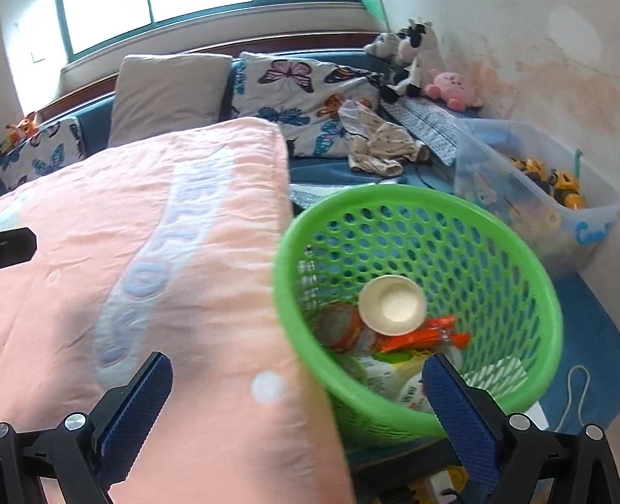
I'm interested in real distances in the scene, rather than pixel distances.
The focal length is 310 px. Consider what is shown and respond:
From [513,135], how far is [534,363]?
825mm

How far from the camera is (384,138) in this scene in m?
1.008

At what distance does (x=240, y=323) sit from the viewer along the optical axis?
225mm

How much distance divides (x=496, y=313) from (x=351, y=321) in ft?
0.564

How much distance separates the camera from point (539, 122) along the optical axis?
2.204 feet

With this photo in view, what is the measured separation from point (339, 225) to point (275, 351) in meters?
0.166

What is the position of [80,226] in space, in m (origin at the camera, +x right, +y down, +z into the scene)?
(-0.317, -0.040, 0.346)

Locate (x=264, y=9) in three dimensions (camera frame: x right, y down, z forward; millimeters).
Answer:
(-256, -1475, 1452)

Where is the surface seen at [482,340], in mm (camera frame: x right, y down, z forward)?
(210, 105, 325)

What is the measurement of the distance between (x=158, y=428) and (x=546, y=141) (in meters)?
1.021

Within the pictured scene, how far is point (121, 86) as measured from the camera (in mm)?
990

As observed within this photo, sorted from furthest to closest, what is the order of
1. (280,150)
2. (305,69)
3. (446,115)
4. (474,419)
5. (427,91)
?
(305,69) > (427,91) > (446,115) > (280,150) > (474,419)

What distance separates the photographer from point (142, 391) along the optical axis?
7.8 cm

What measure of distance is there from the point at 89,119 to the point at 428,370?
1.556 meters

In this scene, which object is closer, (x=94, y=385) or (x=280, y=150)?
(x=94, y=385)

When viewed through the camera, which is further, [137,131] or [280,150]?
[137,131]

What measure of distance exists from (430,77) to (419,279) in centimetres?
97.8

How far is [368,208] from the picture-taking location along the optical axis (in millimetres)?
338

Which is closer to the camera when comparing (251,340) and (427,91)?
(251,340)

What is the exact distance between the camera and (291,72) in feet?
3.517

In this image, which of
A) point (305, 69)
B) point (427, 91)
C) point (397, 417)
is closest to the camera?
point (397, 417)

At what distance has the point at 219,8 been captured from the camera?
1483mm

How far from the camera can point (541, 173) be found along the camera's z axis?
0.570 meters
